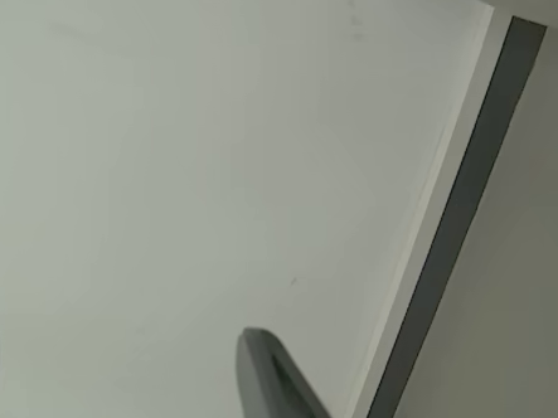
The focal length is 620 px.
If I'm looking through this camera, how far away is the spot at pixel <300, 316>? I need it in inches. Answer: About 30 in from the camera.
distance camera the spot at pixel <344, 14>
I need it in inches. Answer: 26 in.
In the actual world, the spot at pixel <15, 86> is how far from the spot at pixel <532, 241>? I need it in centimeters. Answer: roughly 54 cm
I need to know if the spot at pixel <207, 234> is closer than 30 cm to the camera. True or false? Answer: false
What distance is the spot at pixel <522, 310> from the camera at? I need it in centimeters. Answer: It's about 71 cm away.
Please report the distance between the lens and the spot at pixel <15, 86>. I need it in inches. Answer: That's 22 in.
